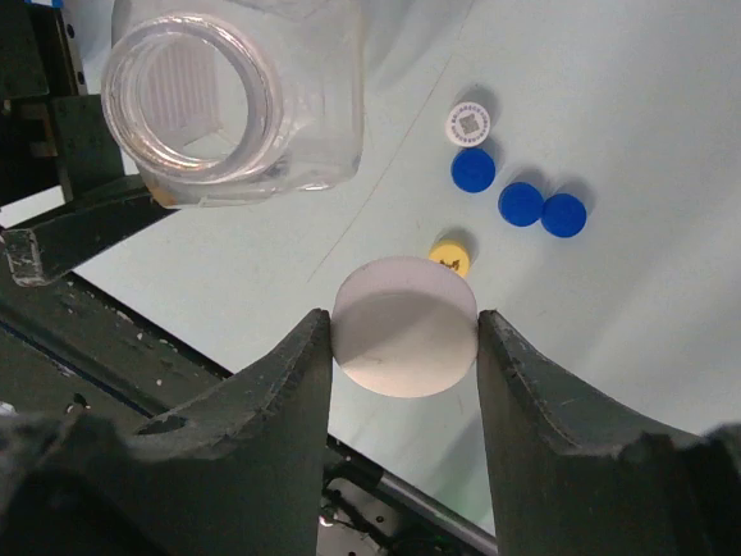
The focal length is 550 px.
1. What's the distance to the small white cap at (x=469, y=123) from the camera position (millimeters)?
Maybe 365 millimeters.
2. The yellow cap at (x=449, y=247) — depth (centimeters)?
38.4 centimeters from the camera.
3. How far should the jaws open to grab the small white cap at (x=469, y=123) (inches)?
About 1.2 inches across.
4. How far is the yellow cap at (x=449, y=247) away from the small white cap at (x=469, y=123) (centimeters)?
It comes to 8.5 centimeters.
